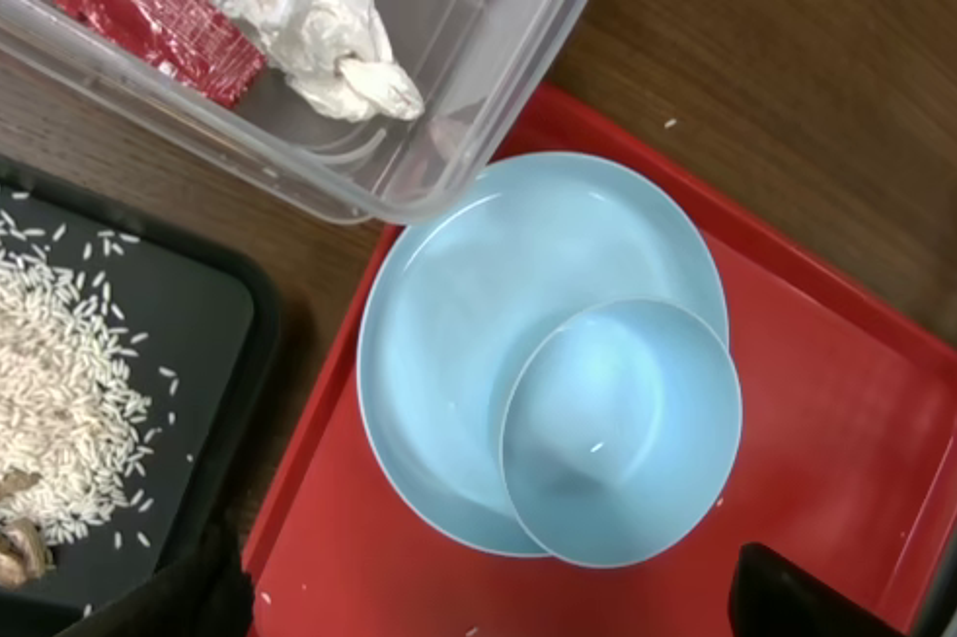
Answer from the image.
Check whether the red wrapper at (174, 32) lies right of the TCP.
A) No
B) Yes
A) No
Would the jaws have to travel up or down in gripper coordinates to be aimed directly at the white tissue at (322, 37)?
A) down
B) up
B) up
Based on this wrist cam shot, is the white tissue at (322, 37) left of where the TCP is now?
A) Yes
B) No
A) Yes
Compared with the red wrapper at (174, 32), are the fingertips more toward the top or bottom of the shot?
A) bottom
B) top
A) bottom
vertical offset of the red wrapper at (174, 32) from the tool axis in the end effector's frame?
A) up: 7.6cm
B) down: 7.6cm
A) up: 7.6cm
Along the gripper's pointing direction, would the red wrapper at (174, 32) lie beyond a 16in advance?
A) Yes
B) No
B) No
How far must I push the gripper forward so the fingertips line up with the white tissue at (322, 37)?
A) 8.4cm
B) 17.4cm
B) 17.4cm
